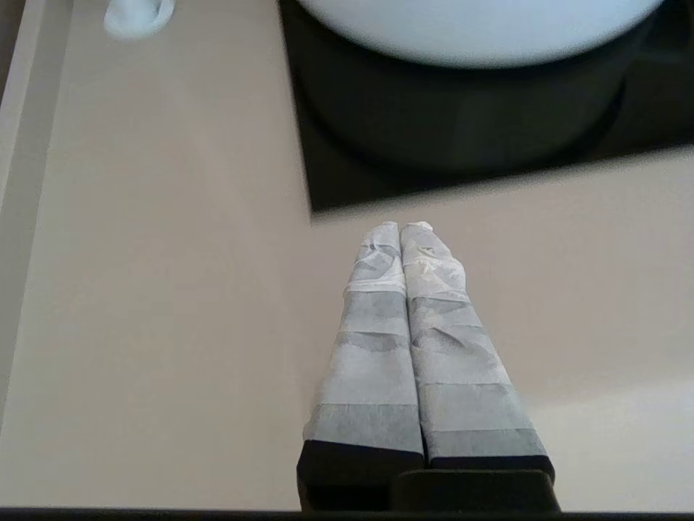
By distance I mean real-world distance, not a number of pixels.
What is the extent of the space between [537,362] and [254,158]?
21.1 centimetres

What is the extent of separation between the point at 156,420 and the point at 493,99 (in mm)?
287

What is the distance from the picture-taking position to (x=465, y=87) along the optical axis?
327 mm

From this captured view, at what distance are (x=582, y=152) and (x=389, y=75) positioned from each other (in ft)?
0.46

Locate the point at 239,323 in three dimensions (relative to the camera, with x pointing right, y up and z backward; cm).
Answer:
(-6.0, -3.5, -26.6)

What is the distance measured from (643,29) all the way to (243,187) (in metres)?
0.31

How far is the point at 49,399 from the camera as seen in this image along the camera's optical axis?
25.7 centimetres

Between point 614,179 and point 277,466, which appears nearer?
point 277,466

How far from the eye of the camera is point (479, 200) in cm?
29.0

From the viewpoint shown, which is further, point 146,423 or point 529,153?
point 529,153

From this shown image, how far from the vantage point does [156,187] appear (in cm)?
30.8

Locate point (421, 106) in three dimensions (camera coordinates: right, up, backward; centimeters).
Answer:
(5.0, 10.5, -32.2)

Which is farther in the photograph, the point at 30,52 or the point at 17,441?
the point at 30,52

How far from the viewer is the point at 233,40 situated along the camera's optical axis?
14.32 inches

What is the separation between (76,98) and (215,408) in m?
0.25

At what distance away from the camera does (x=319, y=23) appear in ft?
1.19

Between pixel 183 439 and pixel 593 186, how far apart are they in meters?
0.28

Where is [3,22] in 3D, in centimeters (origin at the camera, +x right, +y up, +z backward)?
(-27.8, 19.2, -39.3)

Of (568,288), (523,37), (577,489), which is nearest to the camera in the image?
(577,489)

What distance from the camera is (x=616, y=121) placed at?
0.31m

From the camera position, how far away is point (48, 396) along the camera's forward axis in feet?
0.85

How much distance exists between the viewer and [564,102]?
12.51 inches

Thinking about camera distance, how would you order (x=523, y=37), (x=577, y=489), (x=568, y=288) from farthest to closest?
1. (x=523, y=37)
2. (x=568, y=288)
3. (x=577, y=489)
